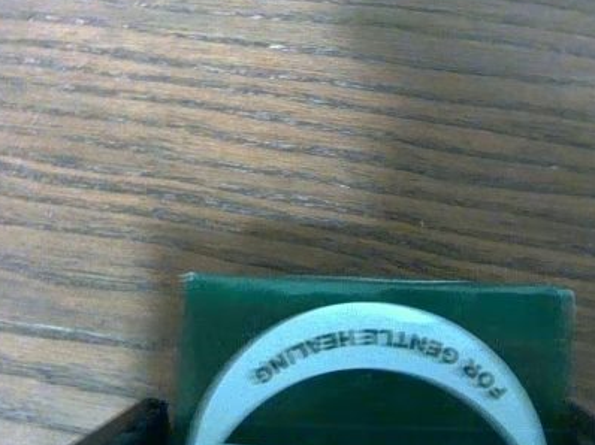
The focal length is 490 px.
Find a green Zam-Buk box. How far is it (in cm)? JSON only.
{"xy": [370, 405], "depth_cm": 7.6}
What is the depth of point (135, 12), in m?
0.115
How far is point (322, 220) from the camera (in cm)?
10.7
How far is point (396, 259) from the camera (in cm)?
10.5
